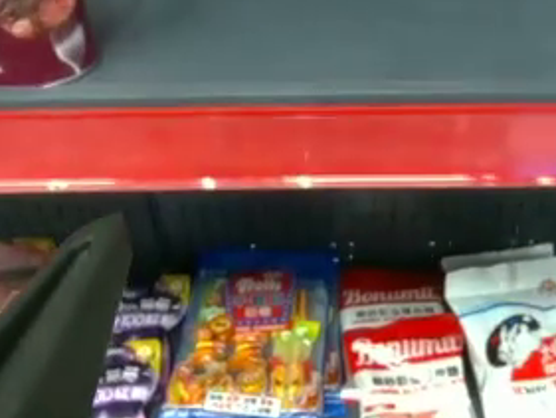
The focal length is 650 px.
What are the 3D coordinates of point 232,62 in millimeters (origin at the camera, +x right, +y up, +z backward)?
(-23, 77, -356)

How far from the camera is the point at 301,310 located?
0.715 metres

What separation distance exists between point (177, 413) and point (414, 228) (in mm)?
347

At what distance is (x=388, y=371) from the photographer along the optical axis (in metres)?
0.635

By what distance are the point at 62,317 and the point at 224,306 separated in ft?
2.050

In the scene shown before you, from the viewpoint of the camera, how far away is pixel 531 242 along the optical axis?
0.776 metres

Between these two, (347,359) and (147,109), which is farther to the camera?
(347,359)

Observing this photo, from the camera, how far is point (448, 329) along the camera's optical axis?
660 millimetres

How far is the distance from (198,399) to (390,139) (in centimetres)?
41.3

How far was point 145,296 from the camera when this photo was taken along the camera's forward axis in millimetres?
764

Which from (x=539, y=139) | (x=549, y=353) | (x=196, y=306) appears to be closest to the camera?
(x=539, y=139)

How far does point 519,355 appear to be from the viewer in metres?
0.630

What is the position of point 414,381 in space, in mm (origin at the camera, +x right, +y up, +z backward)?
(137, -173, -625)

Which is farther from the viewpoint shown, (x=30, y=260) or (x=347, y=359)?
(x=30, y=260)

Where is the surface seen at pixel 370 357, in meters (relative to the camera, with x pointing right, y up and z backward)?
(0.096, -0.153, -0.646)

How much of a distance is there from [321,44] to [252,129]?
78 millimetres

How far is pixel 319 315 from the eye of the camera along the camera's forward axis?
0.709 meters

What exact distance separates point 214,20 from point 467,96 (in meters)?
0.166

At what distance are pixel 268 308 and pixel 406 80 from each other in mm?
431

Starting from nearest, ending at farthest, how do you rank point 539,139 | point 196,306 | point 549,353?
1. point 539,139
2. point 549,353
3. point 196,306

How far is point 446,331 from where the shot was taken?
657 mm

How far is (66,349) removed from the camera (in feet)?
0.320

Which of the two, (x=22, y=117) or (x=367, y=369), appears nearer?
(x=22, y=117)
